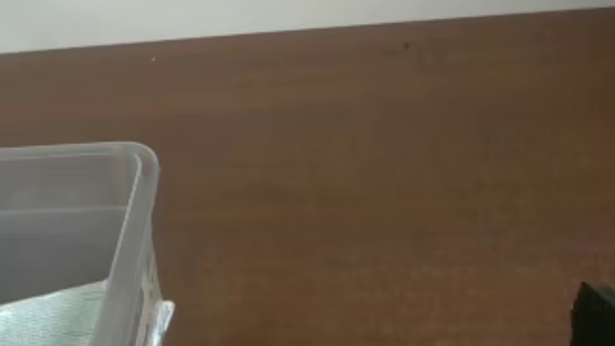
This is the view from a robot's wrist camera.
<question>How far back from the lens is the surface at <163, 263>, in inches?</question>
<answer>Close to 13.9 in.</answer>
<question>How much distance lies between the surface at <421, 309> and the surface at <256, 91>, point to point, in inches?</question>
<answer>Roughly 10.0 in in a straight line.</answer>
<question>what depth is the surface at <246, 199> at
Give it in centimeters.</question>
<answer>39.9 cm from the camera.</answer>
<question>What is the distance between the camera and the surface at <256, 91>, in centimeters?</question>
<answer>Somewhere near 51.4 cm.</answer>
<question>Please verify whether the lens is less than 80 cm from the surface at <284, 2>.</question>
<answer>yes</answer>
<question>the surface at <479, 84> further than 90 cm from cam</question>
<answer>no</answer>
